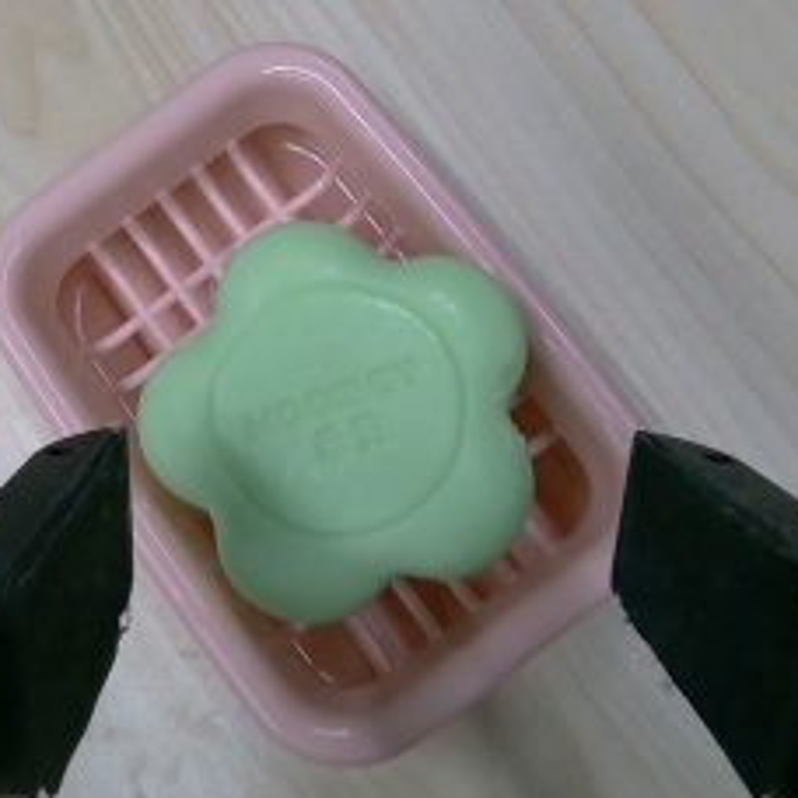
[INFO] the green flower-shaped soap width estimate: 0.06 metres
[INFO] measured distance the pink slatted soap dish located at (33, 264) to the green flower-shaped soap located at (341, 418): 0.07 metres
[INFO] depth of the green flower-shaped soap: 0.11 metres
